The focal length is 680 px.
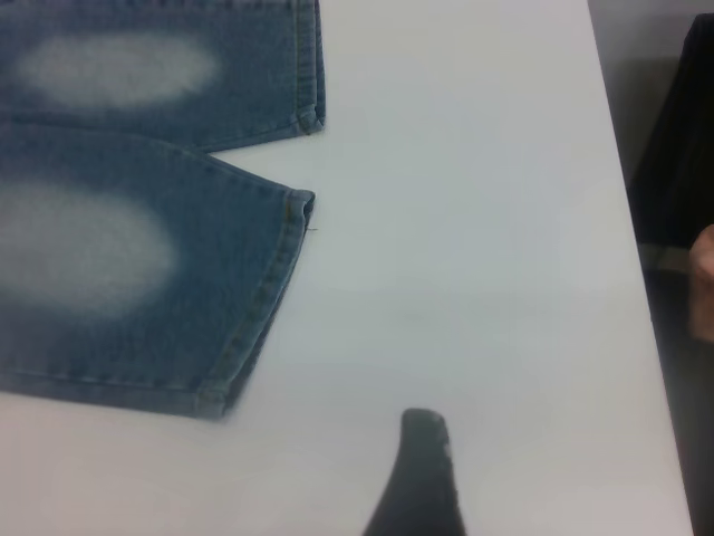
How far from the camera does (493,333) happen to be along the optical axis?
1.498 ft

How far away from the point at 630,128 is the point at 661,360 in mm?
538

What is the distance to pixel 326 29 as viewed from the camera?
633mm

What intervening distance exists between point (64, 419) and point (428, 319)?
0.24 meters

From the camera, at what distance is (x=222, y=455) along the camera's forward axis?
0.41 meters

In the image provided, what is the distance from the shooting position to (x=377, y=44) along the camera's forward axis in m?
0.62

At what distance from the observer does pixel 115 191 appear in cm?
52.0

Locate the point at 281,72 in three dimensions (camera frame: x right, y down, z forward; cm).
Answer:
(-6.1, -17.9, 60.4)

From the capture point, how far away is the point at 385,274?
1.591 feet

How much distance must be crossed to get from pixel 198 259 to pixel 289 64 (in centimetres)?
21.9

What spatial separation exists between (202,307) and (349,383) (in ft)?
0.38

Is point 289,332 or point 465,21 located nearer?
point 289,332

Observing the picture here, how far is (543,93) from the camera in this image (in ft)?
1.93

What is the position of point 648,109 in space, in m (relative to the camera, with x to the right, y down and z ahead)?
(0.389, -0.215, 0.896)

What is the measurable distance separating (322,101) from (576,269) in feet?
0.84

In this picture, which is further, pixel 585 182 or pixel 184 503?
pixel 585 182

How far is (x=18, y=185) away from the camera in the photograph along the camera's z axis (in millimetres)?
522

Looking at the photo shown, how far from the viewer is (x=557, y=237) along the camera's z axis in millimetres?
500

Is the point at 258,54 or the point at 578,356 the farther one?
the point at 258,54

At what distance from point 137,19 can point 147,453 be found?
16.51 inches

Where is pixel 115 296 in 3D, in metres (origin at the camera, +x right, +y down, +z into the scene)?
(-0.164, 0.016, 0.475)
